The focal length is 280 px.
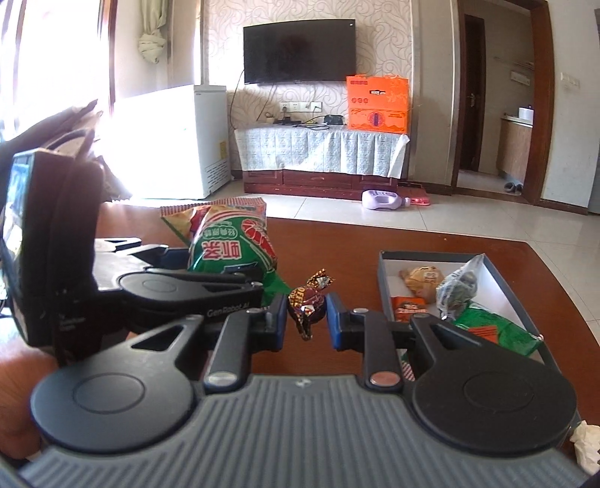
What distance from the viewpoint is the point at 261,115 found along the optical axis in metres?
2.31

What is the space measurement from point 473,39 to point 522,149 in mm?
1565

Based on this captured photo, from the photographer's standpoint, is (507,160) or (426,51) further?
(507,160)

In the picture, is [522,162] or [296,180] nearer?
[296,180]

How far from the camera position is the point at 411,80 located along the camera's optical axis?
74.91 inches

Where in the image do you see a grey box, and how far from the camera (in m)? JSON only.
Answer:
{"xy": [386, 285], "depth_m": 0.316}

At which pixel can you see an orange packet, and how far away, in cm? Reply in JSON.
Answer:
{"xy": [409, 304], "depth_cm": 30.5}

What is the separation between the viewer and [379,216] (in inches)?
69.36

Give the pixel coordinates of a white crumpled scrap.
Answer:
[585,443]

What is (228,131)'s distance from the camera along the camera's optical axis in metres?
2.37

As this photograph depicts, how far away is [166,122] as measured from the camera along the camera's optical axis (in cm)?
180.3

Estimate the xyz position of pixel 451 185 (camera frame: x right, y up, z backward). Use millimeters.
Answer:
(1272, 389, -2167)

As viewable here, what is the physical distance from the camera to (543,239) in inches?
55.80

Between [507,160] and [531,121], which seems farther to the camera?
[507,160]

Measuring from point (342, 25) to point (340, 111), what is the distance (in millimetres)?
755

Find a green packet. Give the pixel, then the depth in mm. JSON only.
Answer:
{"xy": [495, 330], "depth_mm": 196}

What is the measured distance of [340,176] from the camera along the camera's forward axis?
6.492ft

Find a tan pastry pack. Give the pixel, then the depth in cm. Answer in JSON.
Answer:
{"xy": [422, 280], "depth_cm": 32.1}

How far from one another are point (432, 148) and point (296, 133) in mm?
1138

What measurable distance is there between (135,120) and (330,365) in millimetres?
2364

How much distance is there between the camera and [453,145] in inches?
79.61

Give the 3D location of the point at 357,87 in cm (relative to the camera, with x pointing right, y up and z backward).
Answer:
(34.6, 94.7, -165.3)

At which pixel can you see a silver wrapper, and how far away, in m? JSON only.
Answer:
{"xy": [459, 289], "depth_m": 0.265}
